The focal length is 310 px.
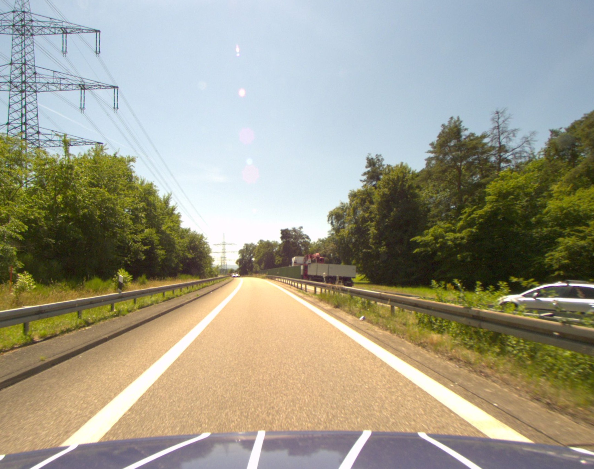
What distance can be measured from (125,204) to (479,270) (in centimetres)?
3252

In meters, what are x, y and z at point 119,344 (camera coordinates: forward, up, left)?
(6.79, -2.62, 4.29)

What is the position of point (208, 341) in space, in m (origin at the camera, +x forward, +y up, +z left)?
(7.06, -2.57, 2.15)

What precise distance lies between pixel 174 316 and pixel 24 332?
5497mm

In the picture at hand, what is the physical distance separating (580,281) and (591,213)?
5.15 metres

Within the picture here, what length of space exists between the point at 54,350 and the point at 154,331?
9.35 feet

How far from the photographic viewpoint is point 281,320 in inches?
396

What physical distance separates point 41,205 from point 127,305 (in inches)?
441

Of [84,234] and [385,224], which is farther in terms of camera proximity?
[385,224]

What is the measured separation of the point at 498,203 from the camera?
29535mm

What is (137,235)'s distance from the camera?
96.1ft

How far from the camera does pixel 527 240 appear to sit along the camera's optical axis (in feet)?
93.6

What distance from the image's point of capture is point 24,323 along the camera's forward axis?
544 centimetres

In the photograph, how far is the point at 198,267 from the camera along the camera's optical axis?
53.5 meters

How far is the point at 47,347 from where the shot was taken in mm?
5794

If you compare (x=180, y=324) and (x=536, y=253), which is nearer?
(x=180, y=324)

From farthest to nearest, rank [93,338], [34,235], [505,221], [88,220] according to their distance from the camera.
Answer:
[505,221], [88,220], [34,235], [93,338]

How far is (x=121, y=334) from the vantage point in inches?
293

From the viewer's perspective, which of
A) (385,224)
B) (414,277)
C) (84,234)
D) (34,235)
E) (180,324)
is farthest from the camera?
(385,224)

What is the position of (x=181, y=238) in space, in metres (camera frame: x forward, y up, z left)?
(43.49, -0.55, 16.86)

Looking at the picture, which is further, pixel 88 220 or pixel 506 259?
pixel 506 259

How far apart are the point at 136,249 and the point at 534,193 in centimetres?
3803

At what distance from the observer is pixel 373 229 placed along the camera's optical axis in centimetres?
3992
